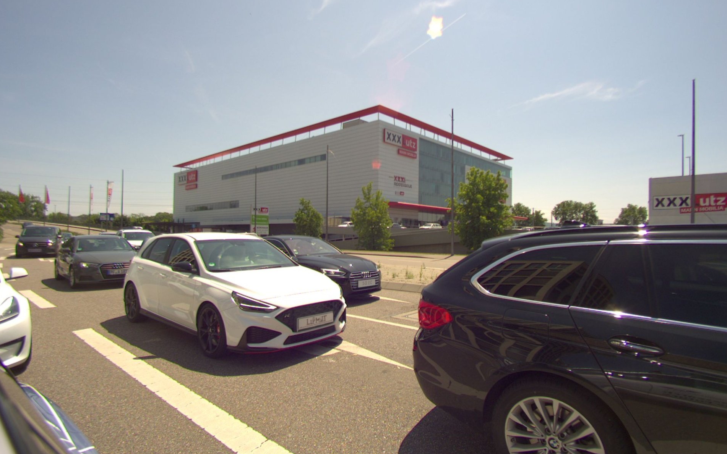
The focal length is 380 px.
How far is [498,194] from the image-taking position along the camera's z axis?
33.3 meters

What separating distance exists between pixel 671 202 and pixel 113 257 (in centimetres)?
3627

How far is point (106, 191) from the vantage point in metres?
73.5

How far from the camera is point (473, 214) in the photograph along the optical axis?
112ft

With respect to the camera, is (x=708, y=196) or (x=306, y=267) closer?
(x=306, y=267)

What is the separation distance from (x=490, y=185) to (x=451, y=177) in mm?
5575

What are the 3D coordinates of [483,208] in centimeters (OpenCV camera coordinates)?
(1038, -158, 3313)

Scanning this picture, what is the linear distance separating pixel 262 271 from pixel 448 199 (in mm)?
32808

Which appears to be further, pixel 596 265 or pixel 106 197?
pixel 106 197

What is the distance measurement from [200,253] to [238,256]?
1.09 meters

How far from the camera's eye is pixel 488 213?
3296 centimetres

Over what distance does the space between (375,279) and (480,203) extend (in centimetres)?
2741

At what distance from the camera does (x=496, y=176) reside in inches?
1326

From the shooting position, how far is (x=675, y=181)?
29.6 metres

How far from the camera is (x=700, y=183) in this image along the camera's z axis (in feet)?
93.7

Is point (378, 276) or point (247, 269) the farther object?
point (378, 276)

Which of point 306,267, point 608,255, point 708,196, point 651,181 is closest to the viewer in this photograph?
point 608,255

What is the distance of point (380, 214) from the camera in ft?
139

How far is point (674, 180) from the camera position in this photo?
29.6 m

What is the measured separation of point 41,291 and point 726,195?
127ft

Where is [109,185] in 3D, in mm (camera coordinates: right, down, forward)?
(-49369, -7796, 73522)

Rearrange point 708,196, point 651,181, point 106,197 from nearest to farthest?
point 708,196 → point 651,181 → point 106,197

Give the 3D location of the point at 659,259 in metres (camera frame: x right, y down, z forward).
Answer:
(1.40, 0.15, 1.83)
